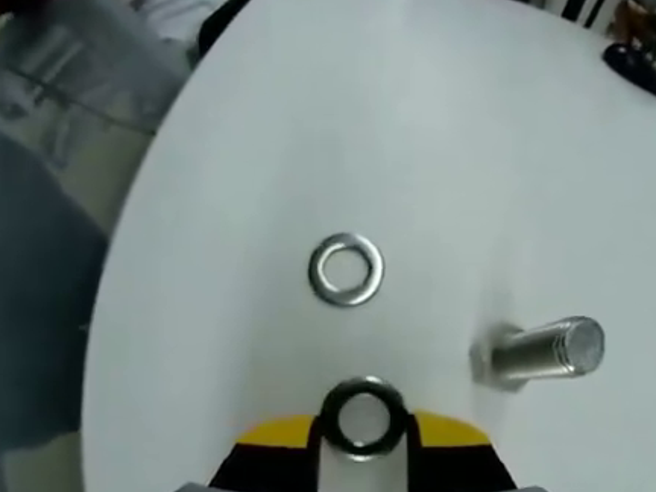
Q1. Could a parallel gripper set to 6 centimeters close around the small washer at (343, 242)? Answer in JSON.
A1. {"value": true}

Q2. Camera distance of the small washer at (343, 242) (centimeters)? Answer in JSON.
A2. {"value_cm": 15.6}

